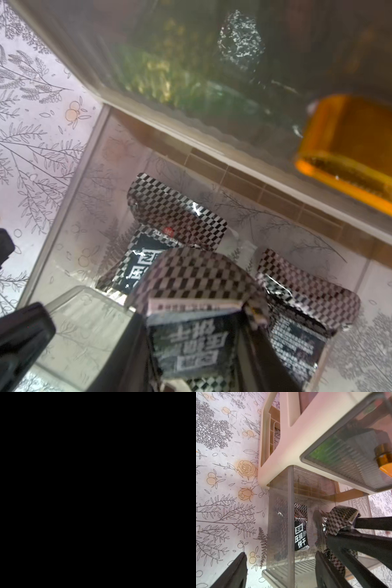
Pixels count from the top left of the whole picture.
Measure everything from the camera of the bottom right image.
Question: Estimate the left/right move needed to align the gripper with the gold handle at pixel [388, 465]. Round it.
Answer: 4 inches right

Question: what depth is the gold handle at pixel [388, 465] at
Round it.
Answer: 4 inches

